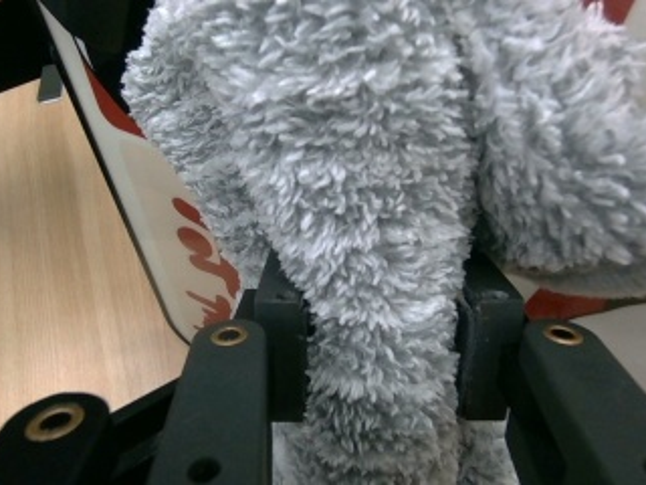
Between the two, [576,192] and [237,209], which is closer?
[576,192]

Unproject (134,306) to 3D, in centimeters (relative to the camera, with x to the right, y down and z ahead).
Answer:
(-12.3, 4.2, 28.8)

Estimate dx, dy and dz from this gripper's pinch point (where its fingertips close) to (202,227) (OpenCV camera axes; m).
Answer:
(-0.058, -0.012, 0.058)

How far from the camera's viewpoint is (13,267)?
1.036 feet

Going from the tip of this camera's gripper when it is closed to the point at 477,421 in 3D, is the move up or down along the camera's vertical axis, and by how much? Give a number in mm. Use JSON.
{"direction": "down", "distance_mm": 30}

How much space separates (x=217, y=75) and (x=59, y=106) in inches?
15.56

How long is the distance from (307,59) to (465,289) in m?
0.047

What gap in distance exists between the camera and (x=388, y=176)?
72 millimetres

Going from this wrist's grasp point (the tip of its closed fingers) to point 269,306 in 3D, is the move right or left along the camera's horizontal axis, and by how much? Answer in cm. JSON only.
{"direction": "left", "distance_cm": 2.1}

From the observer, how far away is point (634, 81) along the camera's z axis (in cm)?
5.8

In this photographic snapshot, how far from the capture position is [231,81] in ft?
0.234

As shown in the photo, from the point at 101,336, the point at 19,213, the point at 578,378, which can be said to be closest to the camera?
the point at 578,378

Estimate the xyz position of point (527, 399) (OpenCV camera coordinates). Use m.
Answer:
(0.032, 0.025, 0.068)

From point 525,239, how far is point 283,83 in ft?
0.160

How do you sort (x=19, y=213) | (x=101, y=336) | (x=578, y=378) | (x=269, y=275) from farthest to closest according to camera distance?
1. (x=19, y=213)
2. (x=101, y=336)
3. (x=269, y=275)
4. (x=578, y=378)

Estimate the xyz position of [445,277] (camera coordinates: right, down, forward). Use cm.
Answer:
(2.2, 0.6, 7.7)

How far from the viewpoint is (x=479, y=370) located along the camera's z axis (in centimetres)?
7.7

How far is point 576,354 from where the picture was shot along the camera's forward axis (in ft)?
0.214

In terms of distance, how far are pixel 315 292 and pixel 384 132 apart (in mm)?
29

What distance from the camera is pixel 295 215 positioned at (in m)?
0.075

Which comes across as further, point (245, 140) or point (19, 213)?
point (19, 213)

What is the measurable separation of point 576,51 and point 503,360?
50mm

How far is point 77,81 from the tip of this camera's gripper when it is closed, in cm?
11.4

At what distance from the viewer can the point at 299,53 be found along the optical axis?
0.222ft

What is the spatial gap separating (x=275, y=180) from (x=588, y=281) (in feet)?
0.190

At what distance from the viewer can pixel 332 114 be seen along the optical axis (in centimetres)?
6.9

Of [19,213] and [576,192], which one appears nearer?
[576,192]
